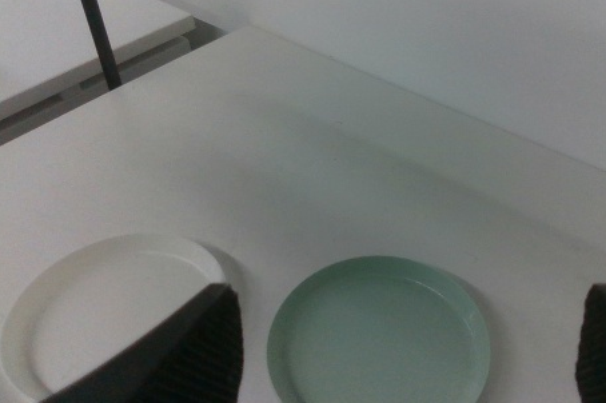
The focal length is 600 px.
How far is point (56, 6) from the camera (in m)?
1.015
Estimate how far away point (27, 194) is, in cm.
66.3
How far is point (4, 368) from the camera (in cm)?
48.4
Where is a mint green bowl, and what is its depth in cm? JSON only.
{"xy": [378, 340], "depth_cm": 52.4}
